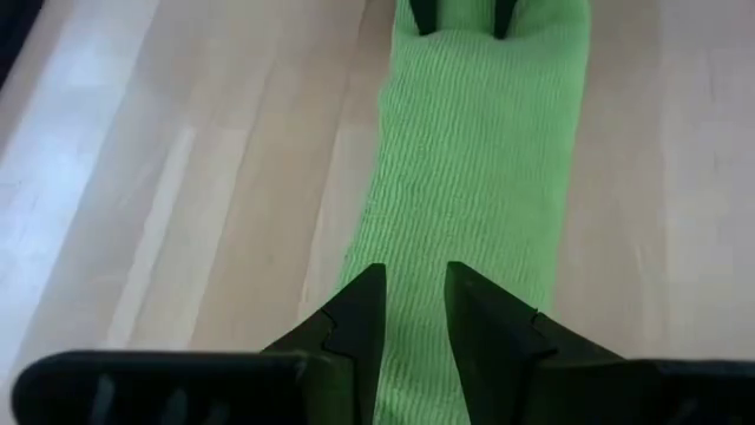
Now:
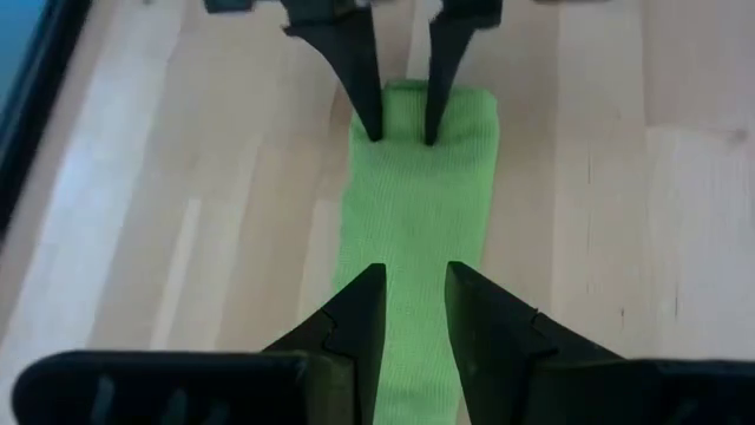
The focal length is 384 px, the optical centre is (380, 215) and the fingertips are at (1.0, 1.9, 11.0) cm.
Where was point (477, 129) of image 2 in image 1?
[563, 12]
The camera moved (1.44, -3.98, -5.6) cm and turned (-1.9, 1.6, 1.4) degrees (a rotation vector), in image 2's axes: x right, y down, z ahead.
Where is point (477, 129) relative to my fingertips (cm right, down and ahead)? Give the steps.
Same point in image 1: (563, 12)
Lens distortion: small
With the camera's turn undone = (563, 12) rotated by (1.9, -1.6, -1.4) degrees = (548, -6)
Parallax in y = -6 − 129 = -135 px
Pixels from centre = -6 − 215 = -221 px
Depth = (focal length × move down − pixels from centre × move ahead) / parallax = (384 × (-3.98) − (-221) × (-5.6)) / (-135) = (-1528.32 − 1237.6) / (-135) = -2765.92 / (-135) = 20.5 cm
Right of the camera = (x − centre x) × depth / focal length = (477 − 380) × 20.5 / 384 = 5.2 cm
Down from the camera = (y − centre y) × depth / focal length = (129 − 215) × 20.5 / 384 = -4.6 cm
Offset = (right, down, depth) − fingertips = (5.2, -4.6, 20.5) − (1.0, 1.9, 11.0) = (4.2, -6.5, 9.5) cm
Between the fingers? no
